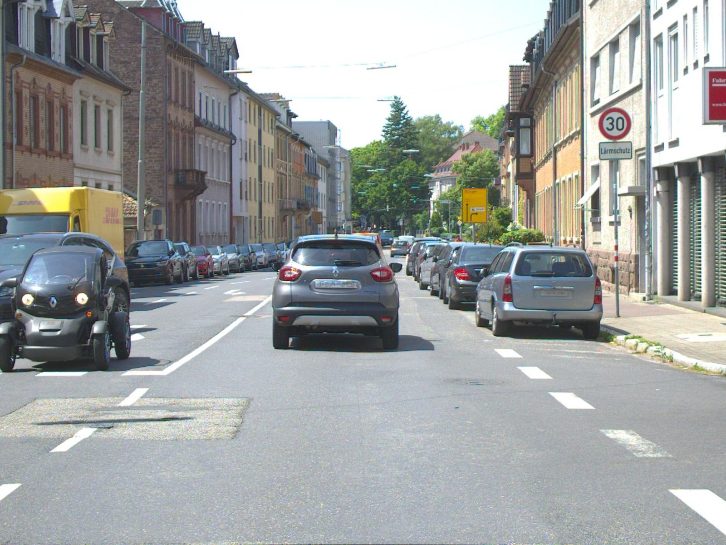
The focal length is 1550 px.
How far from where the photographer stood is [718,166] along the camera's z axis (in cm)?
2789

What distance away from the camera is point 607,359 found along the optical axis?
20.1 meters

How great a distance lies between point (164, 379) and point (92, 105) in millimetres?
46092

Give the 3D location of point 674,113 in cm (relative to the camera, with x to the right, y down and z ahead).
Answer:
(657, -332, 3275)

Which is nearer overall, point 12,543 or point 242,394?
point 12,543

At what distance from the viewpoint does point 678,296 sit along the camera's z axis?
32876 mm

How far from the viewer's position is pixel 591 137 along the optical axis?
47.0 metres

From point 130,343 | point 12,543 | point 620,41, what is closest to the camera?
point 12,543

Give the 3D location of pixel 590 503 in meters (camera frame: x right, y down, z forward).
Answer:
(1.34, 1.35, 9.16)

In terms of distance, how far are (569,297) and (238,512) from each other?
1563cm

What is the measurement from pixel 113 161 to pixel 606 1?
2826cm

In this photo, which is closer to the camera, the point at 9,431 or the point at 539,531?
the point at 539,531

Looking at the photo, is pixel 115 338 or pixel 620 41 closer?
pixel 115 338

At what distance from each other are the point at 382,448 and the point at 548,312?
40.8 feet

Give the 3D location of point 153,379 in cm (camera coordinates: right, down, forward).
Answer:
(-225, 114, 1671)

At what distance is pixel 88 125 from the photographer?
199 feet

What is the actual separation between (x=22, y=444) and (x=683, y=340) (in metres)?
12.8

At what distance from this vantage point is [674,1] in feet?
107

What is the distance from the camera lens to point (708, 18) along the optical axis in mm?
28277

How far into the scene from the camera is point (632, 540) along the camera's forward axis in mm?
8095

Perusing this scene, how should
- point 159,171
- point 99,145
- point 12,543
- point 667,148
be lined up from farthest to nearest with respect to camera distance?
point 159,171, point 99,145, point 667,148, point 12,543

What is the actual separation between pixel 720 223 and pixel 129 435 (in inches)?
707

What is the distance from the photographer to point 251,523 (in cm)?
831
